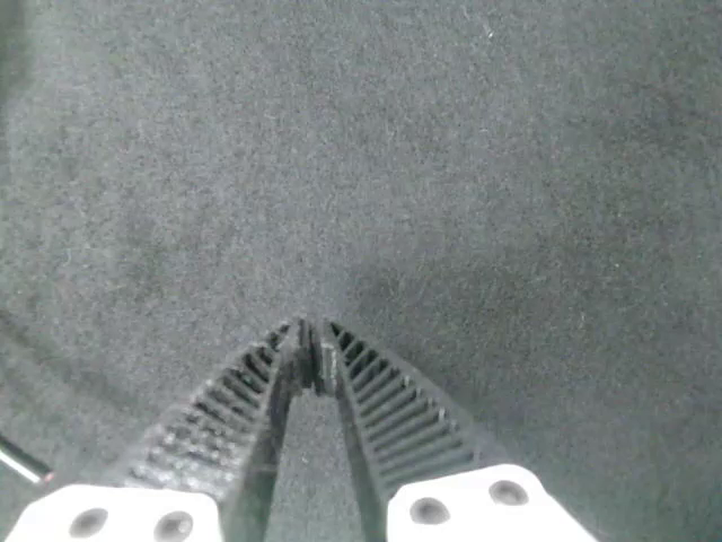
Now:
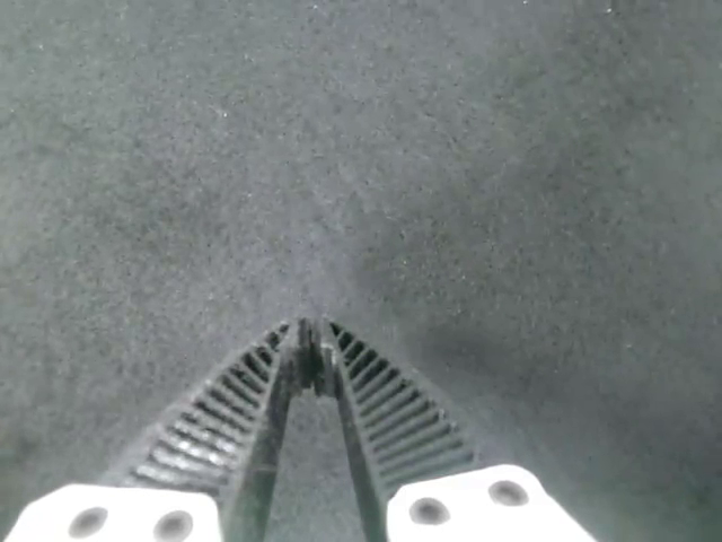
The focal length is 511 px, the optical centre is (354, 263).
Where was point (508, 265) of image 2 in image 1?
[714, 312]
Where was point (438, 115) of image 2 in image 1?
[707, 137]
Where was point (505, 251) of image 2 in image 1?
[717, 298]
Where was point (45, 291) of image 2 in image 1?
[227, 134]
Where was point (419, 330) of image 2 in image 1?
[603, 337]
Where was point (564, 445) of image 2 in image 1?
[693, 496]
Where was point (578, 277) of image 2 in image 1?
out of view
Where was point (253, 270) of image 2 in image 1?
[458, 208]
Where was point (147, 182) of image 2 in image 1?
[380, 68]
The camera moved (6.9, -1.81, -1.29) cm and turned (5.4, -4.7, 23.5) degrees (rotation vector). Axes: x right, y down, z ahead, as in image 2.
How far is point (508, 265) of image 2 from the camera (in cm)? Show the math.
Same point in image 1: (714, 312)
Lens distortion: small
Corrected for the turn = (714, 312) rotated by (-5.4, 4.7, -23.5) degrees = (778, 197)
Disparity in x = 778 - 508 = 270 px
Pixels from centre = 778 - 354 = 424 px
Depth = (focal length * move right - pixels from centre * move ahead) / disparity = (511 * 6.9 - 424 * (-1.29)) / 270 = (3525.9 - (-546.96)) / 270 = 4072.86 / 270 = 15.1 cm
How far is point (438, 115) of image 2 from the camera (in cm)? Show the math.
Same point in image 1: (707, 137)
Lens distortion: small
Corrected for the turn = (707, 137) rotated by (-5.4, 4.7, -23.5) degrees = (685, 39)
Disparity in x = 685 - 438 = 247 px
Pixels from centre = 685 - 354 = 331 px
Depth = (focal length * move right - pixels from centre * move ahead) / disparity = (511 * 6.9 - 331 * (-1.29)) / 247 = (3525.9 - (-426.99)) / 247 = 3952.89 / 247 = 16.0 cm
